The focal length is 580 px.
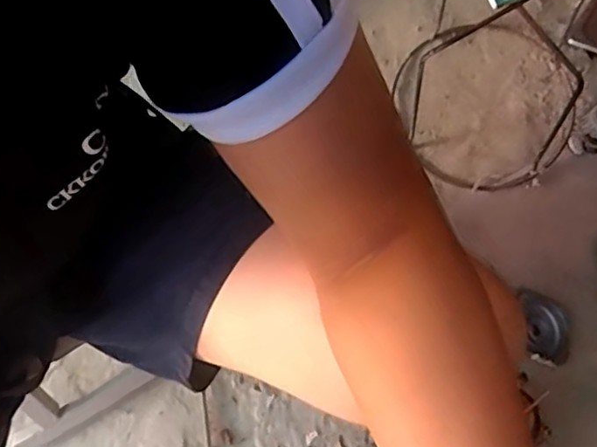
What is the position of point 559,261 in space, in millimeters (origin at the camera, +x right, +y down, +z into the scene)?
(385, 56, 831)

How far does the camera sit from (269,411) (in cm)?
80.0

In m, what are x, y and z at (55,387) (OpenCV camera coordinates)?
(-0.336, 0.227, 0.840)

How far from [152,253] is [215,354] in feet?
0.29

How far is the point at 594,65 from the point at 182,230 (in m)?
0.79

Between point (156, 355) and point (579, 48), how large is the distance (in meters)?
0.80

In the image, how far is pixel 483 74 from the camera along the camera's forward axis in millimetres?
899

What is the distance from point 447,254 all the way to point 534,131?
2.286 ft

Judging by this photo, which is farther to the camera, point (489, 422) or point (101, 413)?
point (101, 413)

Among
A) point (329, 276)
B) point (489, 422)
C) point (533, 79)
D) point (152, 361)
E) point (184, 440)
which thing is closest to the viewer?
point (489, 422)

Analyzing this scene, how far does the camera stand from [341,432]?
2.561ft

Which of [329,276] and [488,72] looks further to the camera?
[488,72]

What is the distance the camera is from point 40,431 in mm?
796

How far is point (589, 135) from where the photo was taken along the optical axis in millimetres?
829

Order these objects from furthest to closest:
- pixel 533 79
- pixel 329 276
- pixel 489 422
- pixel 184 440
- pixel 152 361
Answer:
pixel 533 79 > pixel 184 440 > pixel 152 361 > pixel 329 276 > pixel 489 422

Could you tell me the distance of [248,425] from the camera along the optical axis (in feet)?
2.61

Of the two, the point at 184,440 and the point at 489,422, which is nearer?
the point at 489,422

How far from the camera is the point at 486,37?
0.94 metres

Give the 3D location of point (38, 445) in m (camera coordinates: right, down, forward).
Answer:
(-0.338, 0.290, 0.796)

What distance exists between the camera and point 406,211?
10.07 inches

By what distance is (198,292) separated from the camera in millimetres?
390

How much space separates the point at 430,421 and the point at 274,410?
58.1cm

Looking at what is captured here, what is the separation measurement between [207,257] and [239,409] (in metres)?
0.48
